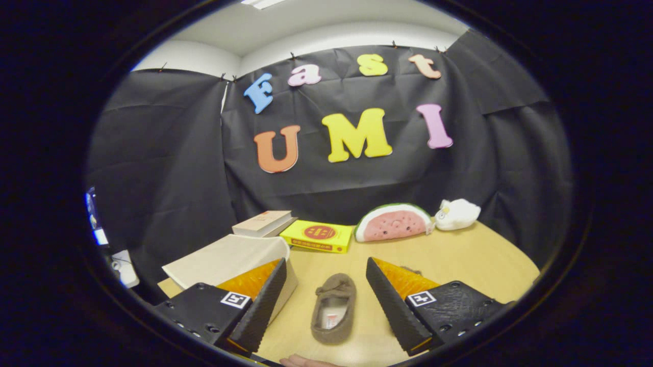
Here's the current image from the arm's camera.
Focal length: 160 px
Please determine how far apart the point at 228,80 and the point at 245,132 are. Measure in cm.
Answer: 85.2 cm.
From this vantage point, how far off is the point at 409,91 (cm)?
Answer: 75.2 cm.
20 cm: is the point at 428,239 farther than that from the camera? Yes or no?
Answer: Yes.
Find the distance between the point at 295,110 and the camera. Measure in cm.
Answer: 96.1 cm.
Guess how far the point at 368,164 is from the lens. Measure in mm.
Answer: 870 mm.
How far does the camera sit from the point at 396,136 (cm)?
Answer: 81.7 cm.
